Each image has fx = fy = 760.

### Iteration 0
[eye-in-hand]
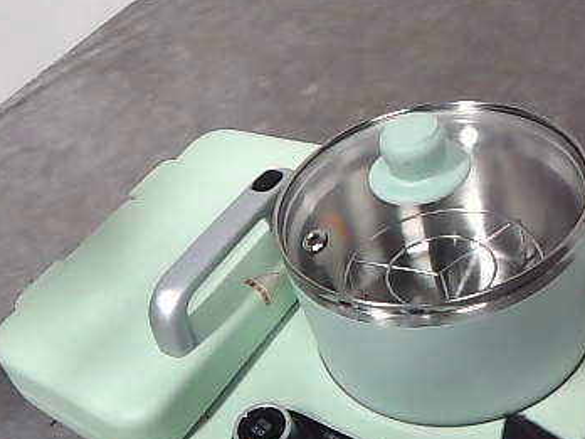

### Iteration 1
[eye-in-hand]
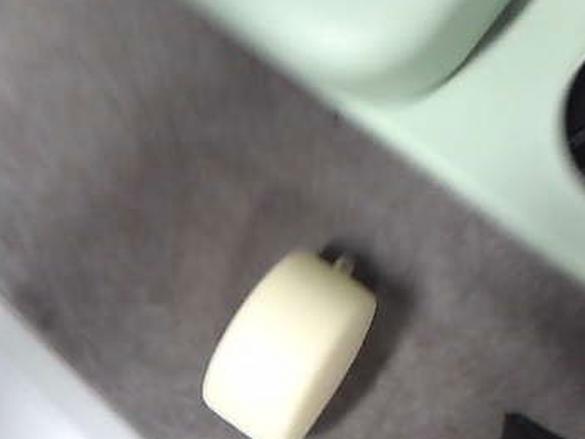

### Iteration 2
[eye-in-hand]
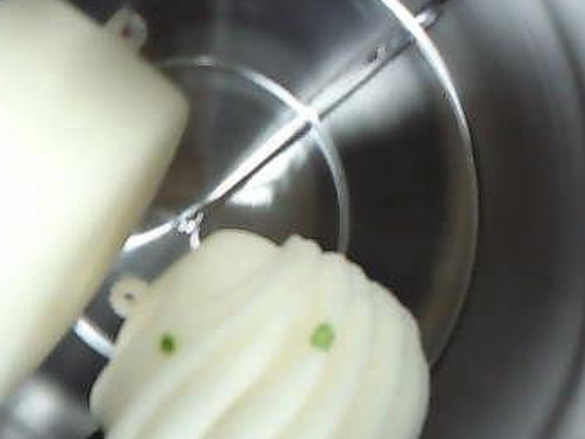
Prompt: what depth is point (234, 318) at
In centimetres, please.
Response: Roughly 10.0 cm from the viewpoint.

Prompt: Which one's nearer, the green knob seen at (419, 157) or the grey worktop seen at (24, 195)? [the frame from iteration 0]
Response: The green knob is the nearer one.

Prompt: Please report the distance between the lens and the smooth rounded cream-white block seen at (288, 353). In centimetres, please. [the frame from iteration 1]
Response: I'd estimate 22.9 cm.

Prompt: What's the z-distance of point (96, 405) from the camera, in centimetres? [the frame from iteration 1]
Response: I'd say 29.4 cm.

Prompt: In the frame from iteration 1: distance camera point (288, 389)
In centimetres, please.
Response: I'd say 22.8 cm.

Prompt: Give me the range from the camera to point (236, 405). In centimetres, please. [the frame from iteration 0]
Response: That's 43.2 cm.

